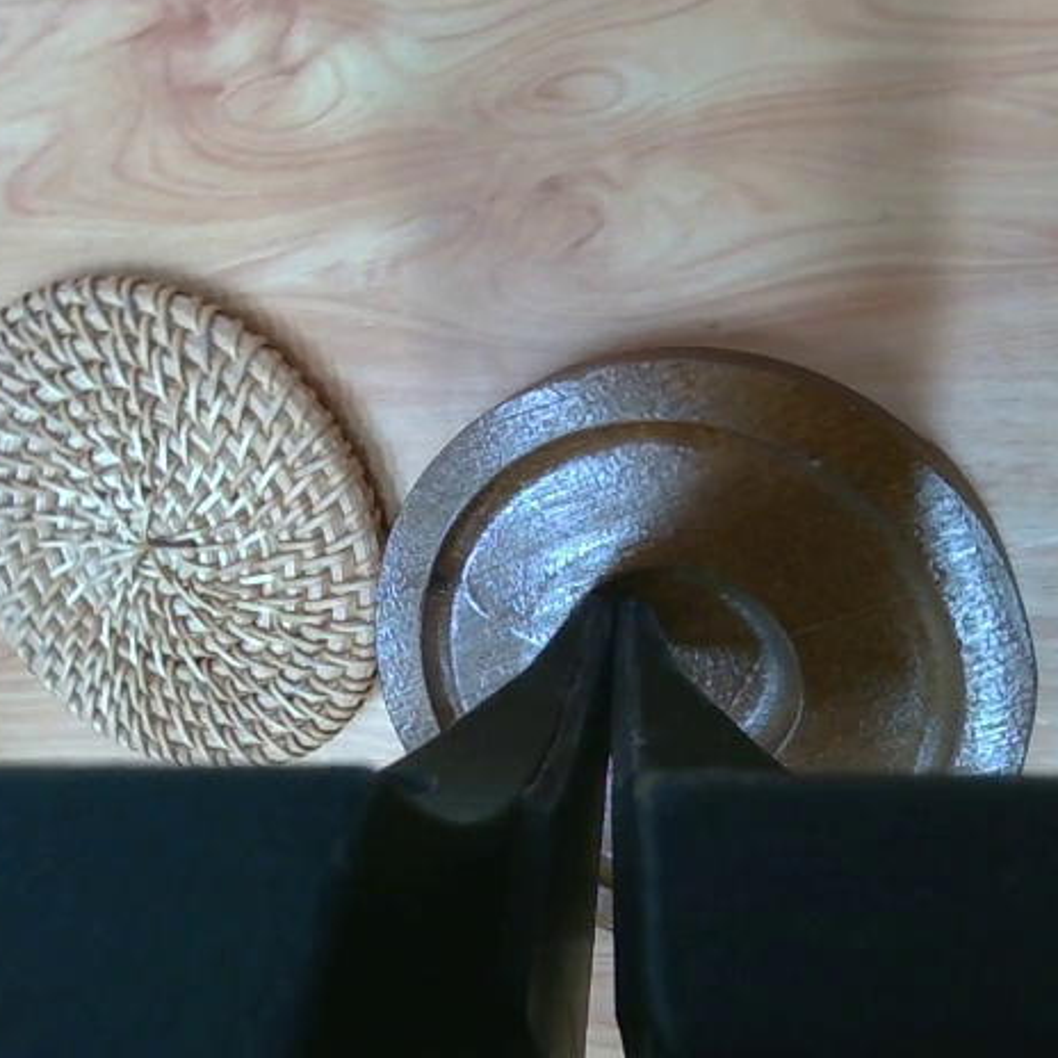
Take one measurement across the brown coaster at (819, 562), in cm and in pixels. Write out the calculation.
True size ≈ 10.3 cm
Edges: (390, 539), (1012, 574)
Apparent size = sqrt((1012 - 390)^2 + (574 - 539)^2) = 623 px
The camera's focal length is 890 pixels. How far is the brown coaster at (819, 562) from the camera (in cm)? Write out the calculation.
Distance from the camera = focal length * true size / apparent size = 890 * 10.3 / 623 = 14.7 cm
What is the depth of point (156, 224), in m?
0.153
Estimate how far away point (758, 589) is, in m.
0.145
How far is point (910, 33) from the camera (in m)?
0.118
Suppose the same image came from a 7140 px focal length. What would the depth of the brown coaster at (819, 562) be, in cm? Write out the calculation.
Distance from the camera = focal length * true size / apparent size = 7140 * 10.3 / 623 = 118.0 cm
